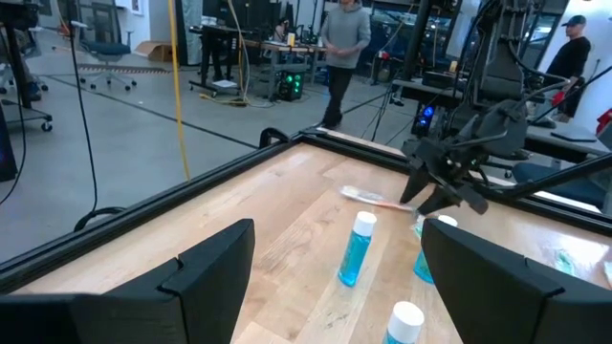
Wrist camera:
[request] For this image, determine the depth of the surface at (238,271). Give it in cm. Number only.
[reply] 9.0
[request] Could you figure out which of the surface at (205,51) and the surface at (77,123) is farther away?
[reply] surface at (205,51)
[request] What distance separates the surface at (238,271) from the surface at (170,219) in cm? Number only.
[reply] 38.6
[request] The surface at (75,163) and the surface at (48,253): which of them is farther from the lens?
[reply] surface at (75,163)
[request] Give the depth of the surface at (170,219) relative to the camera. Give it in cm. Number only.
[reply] 43.3
